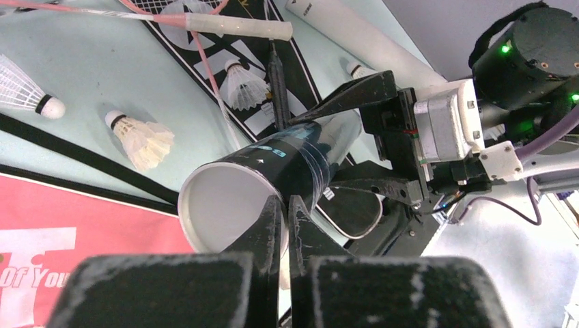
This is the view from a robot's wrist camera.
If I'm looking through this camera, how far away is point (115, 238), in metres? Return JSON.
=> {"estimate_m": 0.351}
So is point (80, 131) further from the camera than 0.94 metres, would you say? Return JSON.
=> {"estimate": false}
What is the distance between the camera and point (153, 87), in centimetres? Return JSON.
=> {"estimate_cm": 43.2}
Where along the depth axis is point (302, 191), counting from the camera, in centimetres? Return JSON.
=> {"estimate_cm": 16.0}
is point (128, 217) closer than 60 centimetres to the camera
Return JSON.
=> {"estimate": true}
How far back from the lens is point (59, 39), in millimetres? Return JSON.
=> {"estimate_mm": 396}
